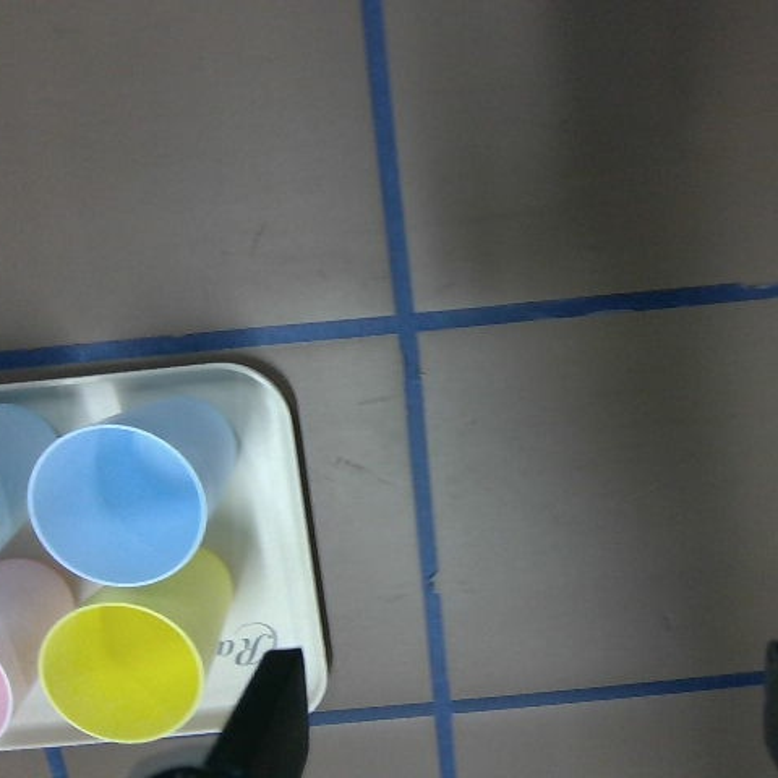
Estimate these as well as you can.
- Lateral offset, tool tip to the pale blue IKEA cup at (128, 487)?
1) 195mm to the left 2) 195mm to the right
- 1
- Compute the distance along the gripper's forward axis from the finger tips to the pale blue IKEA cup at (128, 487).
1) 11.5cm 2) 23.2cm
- 2
